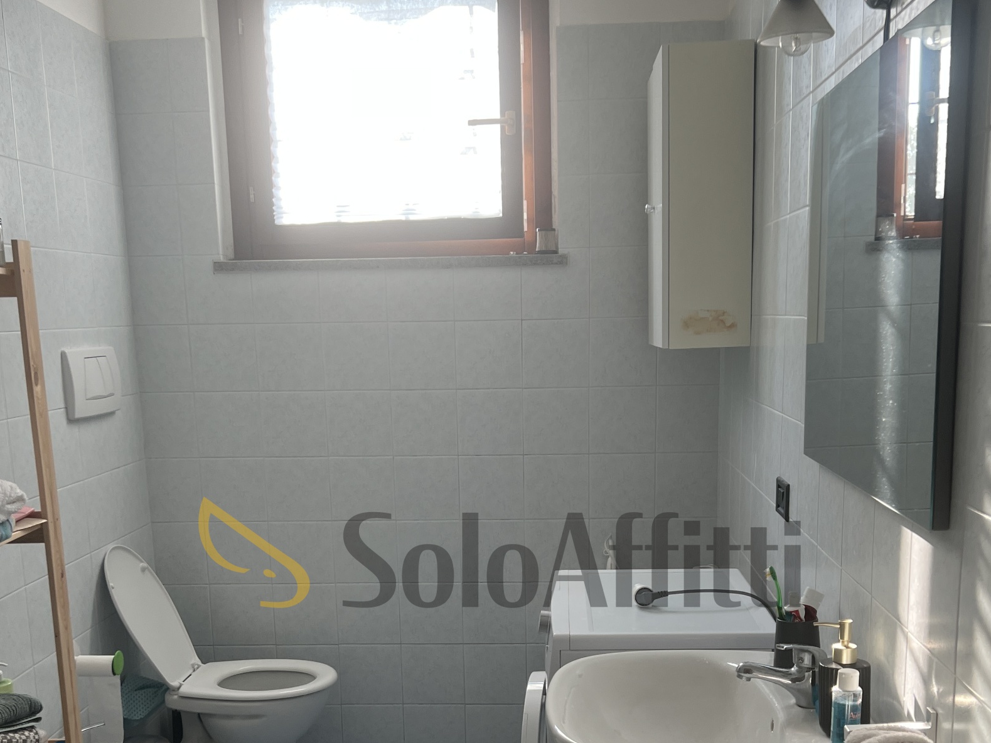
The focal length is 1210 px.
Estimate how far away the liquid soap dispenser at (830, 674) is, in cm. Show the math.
Edges: (828, 622), (828, 734)
Physical size ≈ 15.8 cm
Size in the image = 734 − 622 = 112 px
Depth = focal length × physical size ÷ size in the image = 1210 × 15.8 ÷ 112 = 170.7 cm
